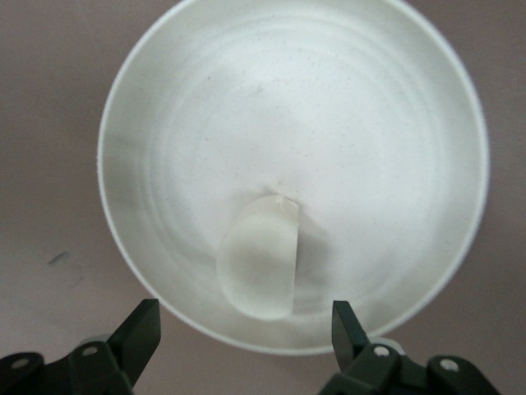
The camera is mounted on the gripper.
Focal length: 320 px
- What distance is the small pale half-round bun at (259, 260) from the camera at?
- Around 16.1 cm.
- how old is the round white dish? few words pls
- Can't tell from a photo
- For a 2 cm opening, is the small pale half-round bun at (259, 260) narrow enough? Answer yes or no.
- No.
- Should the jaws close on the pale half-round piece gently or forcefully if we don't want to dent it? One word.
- Gently
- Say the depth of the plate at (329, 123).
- Around 17.0 cm.
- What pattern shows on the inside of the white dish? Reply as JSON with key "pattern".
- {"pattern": "faint concentric rings"}
